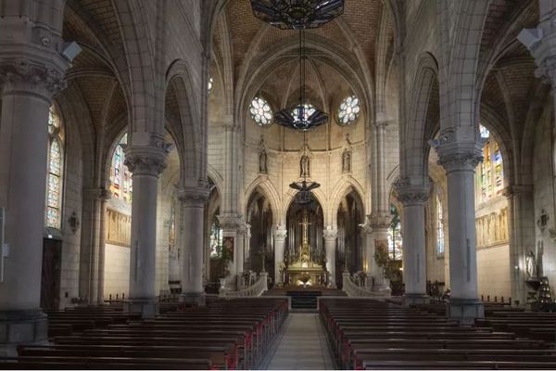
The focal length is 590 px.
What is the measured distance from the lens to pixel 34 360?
6.84 meters

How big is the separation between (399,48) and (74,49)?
715 inches

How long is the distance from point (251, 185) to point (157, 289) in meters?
11.3

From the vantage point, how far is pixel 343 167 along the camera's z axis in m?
45.3

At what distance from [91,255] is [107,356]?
68.3ft

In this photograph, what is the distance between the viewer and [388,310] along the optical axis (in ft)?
61.8

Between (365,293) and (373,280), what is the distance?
269cm

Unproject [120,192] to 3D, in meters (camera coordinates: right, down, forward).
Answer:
(-8.58, 0.38, 32.06)

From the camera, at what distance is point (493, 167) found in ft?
103

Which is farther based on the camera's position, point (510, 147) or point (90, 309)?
point (510, 147)

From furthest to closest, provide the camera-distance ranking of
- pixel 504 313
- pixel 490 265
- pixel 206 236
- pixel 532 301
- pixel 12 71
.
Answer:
pixel 206 236
pixel 490 265
pixel 532 301
pixel 504 313
pixel 12 71

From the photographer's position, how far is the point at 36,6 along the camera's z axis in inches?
415

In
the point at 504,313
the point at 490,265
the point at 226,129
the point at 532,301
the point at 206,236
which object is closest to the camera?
the point at 504,313

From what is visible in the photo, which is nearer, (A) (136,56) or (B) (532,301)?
(A) (136,56)

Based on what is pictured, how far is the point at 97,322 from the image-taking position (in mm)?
14398

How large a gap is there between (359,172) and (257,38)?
12588mm

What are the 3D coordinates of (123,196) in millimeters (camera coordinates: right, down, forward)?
(-8534, 589, 32469)

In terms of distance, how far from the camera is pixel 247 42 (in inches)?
1566

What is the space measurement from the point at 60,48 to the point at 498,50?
14.0m

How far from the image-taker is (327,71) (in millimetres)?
46188

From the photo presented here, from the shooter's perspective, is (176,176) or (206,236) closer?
(176,176)

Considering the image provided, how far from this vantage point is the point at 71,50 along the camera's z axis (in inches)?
432

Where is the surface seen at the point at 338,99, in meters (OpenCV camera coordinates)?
(4.89, -6.91, 47.31)
